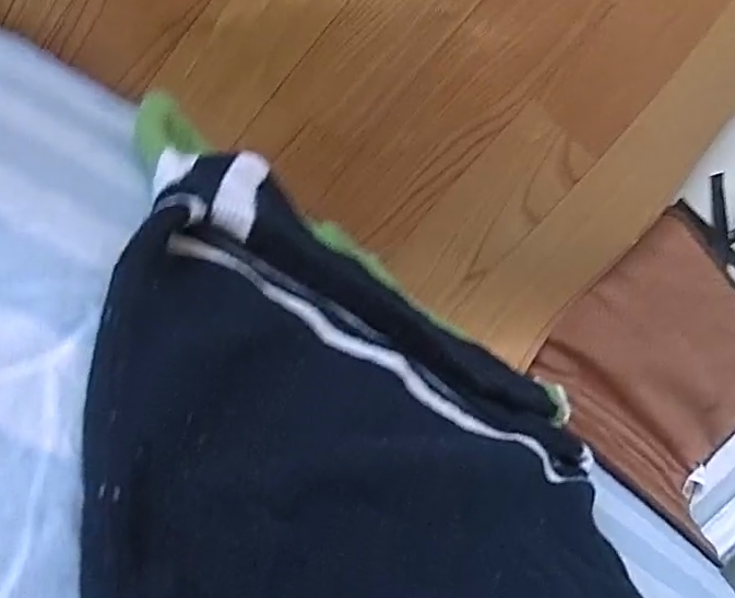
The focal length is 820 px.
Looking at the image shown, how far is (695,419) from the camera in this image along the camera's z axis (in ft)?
3.112

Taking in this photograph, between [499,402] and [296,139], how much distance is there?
0.960 feet

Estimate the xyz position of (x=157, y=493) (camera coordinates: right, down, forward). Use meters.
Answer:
(-0.056, 0.052, 0.210)

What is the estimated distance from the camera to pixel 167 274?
1.063 ft

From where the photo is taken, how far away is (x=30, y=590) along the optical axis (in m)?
0.164

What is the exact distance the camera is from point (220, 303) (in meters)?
0.325

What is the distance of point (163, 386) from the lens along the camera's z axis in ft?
0.825

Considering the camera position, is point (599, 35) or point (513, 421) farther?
point (599, 35)

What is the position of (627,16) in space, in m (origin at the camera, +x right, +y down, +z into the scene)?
(0.242, -0.264, 0.693)

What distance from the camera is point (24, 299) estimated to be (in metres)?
0.260

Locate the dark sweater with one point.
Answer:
(321, 505)

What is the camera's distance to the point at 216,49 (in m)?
0.631

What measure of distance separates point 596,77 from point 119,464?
24.81 inches

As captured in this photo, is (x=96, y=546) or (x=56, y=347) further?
(x=56, y=347)

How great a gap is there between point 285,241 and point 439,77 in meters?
0.311

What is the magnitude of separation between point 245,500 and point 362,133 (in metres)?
0.509

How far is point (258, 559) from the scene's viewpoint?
8.47 inches

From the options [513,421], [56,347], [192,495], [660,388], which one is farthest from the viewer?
[660,388]
